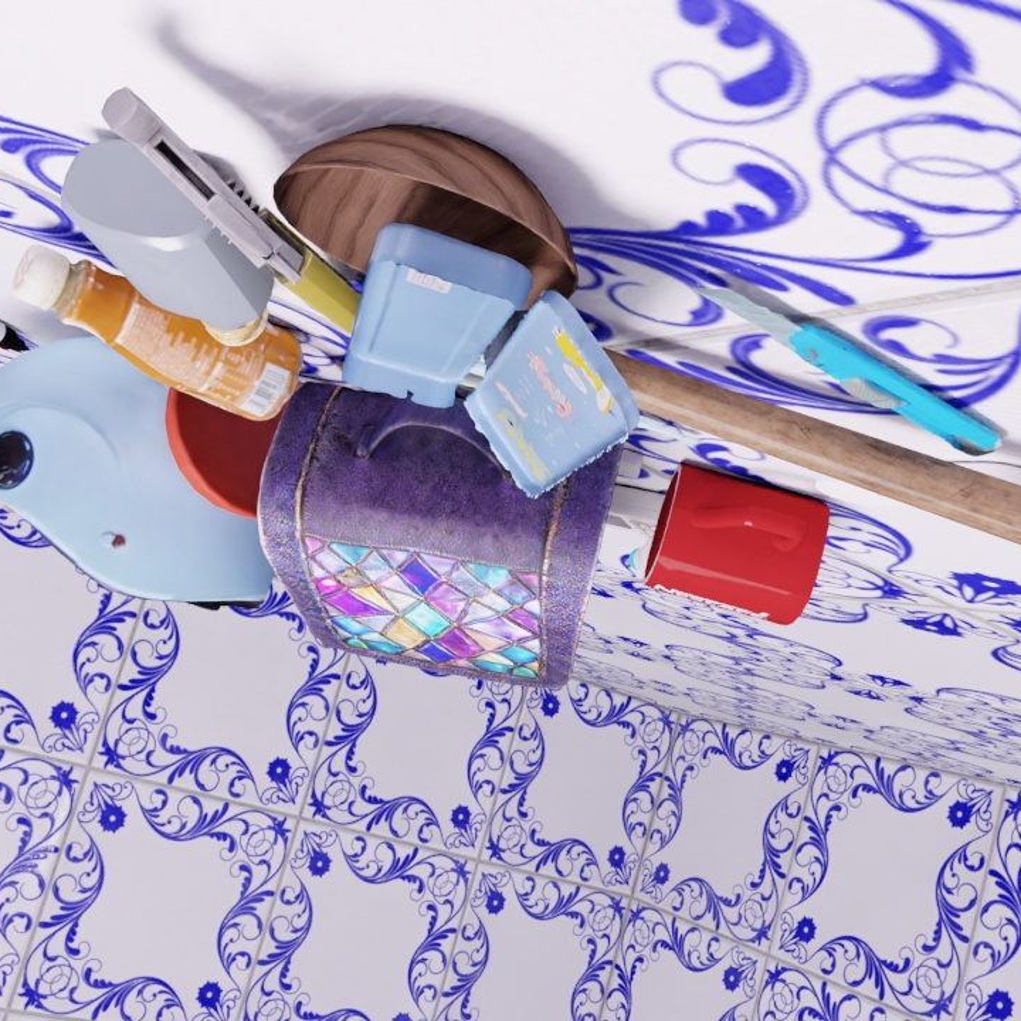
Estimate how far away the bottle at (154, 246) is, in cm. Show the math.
Endpoints: (76, 154), (257, 320)
True size ≈ 11.9 cm
Apparent size = sqrt((257 - 76)^2 + (320 - 154)^2) = 246 px
Focal length ≈ 1300 px
Depth = focal length * true size / apparent size = 1300 * 11.9 / 246 = 62.9 cm
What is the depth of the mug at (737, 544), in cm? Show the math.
Endpoints: (657, 520), (819, 568)
True size ≈ 10.7 cm
Apparent size = sqrt((819 - 657)^2 + (568 - 520)^2) = 169 px
Depth = focal length * true size / apparent size = 1300 * 10.7 / 169 = 82.3 cm
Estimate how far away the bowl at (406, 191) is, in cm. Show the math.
Endpoints: (273, 186), (568, 237)
True size ≈ 11.3 cm
Apparent size = sqrt((568 - 273)^2 + (237 - 186)^2) = 299 px
Depth = focal length * true size / apparent size = 1300 * 11.3 / 299 = 49.1 cm
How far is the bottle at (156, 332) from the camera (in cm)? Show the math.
Endpoints: (14, 278), (297, 385)
True size ≈ 17.6 cm
Apparent size = sqrt((297 - 14)^2 + (385 - 278)^2) = 303 px
Depth = focal length * true size / apparent size = 1300 * 17.6 / 303 = 75.5 cm
